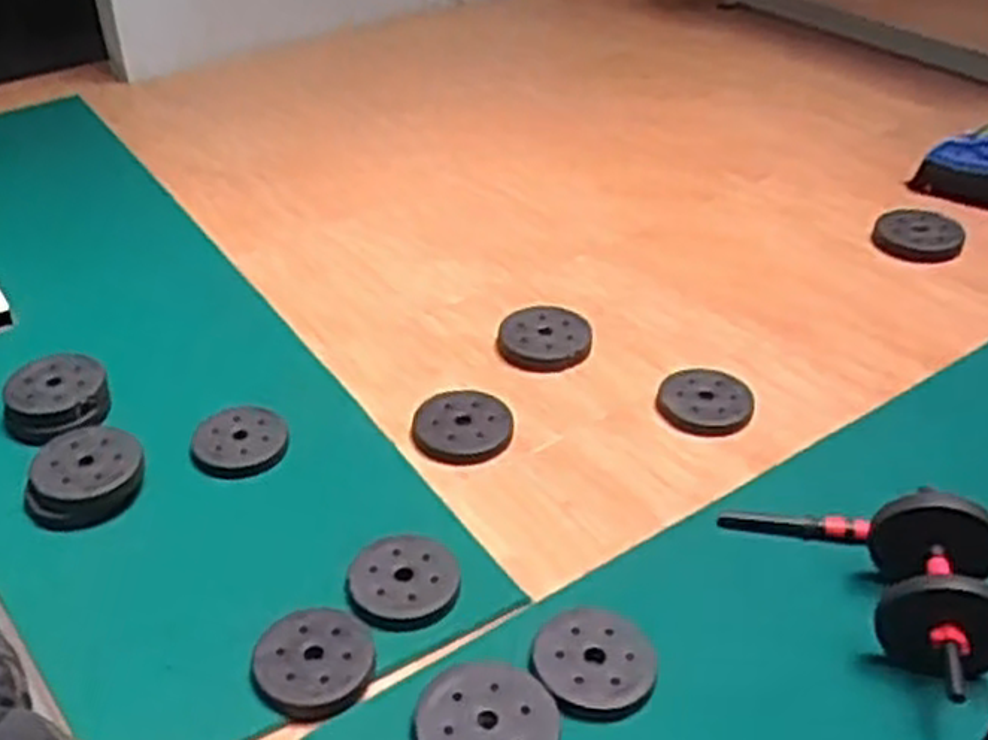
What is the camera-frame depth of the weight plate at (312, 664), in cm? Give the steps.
Edge pixels: (249, 663), (376, 663)
True span across the view ≈ 18.6 cm
Apparent span = 376 − 249 = 127 px
Focal length ≈ 1060 px
Depth = focal length × true span ÷ apparent span = 1060 × 18.6 ÷ 127 = 155.2 cm
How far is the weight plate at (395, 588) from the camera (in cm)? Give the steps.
Edge pixels: (345, 582), (461, 582)
True span across the view ≈ 18.2 cm
Apparent span = 461 − 345 = 116 px
Depth = focal length × true span ÷ apparent span = 1060 × 18.2 ÷ 116 = 166.3 cm
